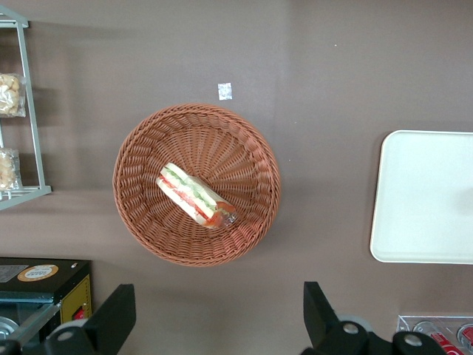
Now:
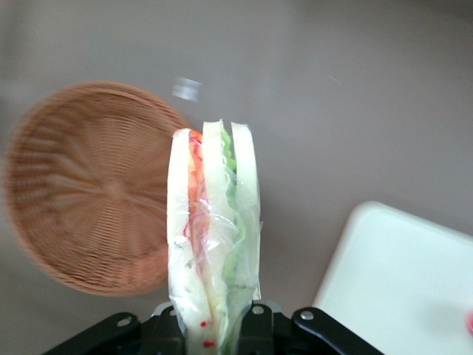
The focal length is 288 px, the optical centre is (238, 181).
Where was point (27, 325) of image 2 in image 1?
[163, 308]
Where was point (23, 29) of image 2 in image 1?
[85, 89]
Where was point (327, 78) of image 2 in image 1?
[329, 45]
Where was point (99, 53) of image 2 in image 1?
[148, 87]
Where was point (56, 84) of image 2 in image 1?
[123, 122]
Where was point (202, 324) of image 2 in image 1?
moved
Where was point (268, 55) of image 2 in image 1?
[278, 42]
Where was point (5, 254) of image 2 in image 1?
[129, 263]
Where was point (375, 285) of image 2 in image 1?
[413, 191]
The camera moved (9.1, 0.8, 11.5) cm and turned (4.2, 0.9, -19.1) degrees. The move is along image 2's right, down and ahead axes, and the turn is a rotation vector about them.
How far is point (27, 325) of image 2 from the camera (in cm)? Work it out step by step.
Match in image 1: (163, 308)
Lens distortion: small
Without the rotation = (163, 308) rotated by (-4.2, -0.9, 19.1) degrees = (113, 300)
Parallax in x = 113 - 27 = 86 px
Pixels from centre = 113 - 238 = -125 px
Depth = (focal length * move right - pixels from centre * move ahead) / parallax = (288 * 9.1 - (-125) * 11.5) / 86 = (2620.8 - (-1437.5)) / 86 = 4058.3 / 86 = 47.2 cm
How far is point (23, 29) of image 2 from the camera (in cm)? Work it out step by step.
Match in image 1: (85, 89)
Lens distortion: small
Without the rotation = (85, 89) rotated by (-4.2, -0.9, 19.1) degrees = (118, 66)
Parallax in x = 118 - 23 = 95 px
Pixels from centre = 118 - 238 = -120 px
Depth = (focal length * move right - pixels from centre * move ahead) / parallax = (288 * 9.1 - (-120) * 11.5) / 95 = (2620.8 - (-1380)) / 95 = 4000.8 / 95 = 42.1 cm
